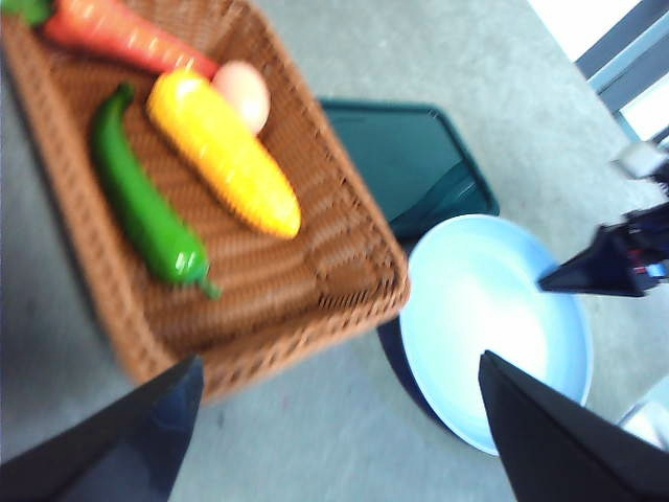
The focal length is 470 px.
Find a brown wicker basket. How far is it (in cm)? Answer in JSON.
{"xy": [351, 298], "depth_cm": 34.0}
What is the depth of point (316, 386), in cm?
33.1
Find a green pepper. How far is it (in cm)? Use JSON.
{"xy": [147, 199], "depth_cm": 28.5}
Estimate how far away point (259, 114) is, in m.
0.36
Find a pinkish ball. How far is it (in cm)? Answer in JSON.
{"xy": [243, 94], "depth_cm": 36.1}
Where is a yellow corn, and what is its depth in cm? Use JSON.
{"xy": [226, 152], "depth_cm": 31.8}
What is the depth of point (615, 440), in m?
0.08
